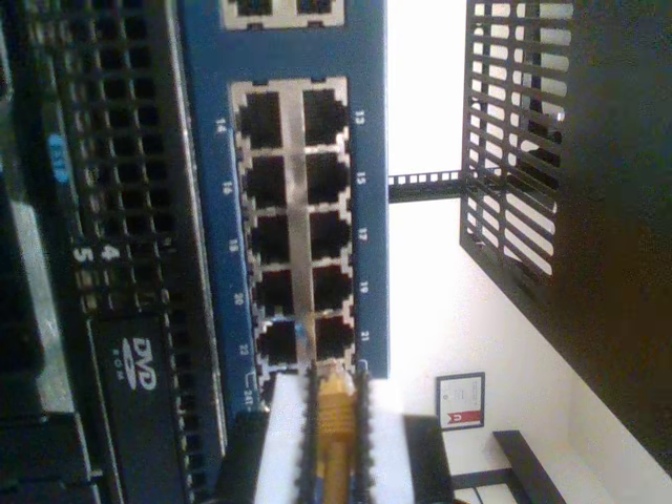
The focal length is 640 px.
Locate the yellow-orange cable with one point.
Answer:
(334,426)

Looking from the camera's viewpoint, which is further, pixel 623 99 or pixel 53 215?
pixel 623 99

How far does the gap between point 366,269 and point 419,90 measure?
3.804 feet

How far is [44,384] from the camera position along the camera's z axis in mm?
141

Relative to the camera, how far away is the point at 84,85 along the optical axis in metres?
0.126

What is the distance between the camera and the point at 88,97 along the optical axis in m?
0.127

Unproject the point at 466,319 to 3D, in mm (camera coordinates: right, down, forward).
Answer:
(698, 396, 3633)

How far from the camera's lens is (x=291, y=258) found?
0.158m

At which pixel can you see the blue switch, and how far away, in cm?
(372, 158), 15.2 cm

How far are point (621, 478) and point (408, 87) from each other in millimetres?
3000

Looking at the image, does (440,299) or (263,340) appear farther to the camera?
(440,299)

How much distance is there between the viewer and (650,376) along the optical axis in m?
0.327

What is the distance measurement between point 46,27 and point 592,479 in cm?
425.0

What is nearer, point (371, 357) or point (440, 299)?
point (371, 357)

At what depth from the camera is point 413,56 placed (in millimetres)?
1236

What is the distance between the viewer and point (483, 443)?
13.156ft

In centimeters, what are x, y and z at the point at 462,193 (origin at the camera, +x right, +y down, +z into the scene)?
(11.8, -5.6, 63.3)

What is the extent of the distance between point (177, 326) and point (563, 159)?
0.317 meters

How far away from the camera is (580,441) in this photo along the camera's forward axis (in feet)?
12.853
